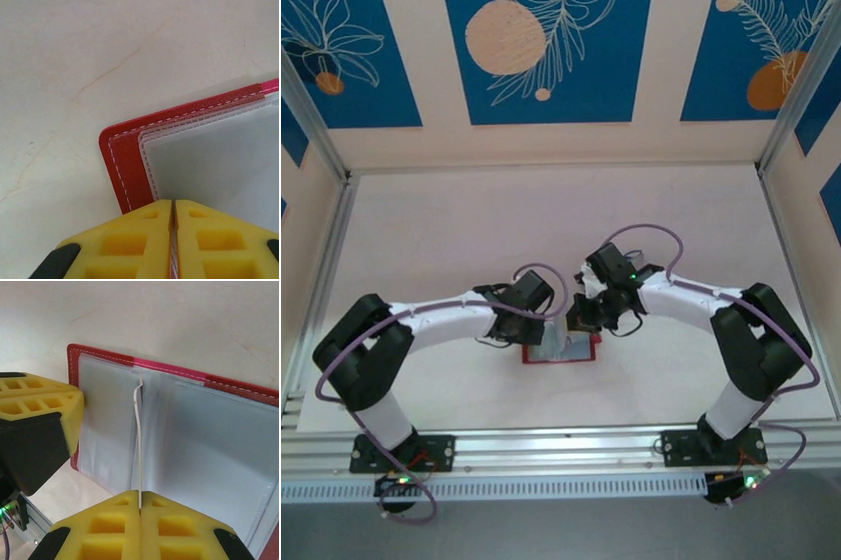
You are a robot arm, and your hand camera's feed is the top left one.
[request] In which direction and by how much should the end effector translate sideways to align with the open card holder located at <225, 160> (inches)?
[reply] right: 0.7
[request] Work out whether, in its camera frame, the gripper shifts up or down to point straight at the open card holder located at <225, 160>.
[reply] up
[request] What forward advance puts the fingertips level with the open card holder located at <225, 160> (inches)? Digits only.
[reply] 0.4
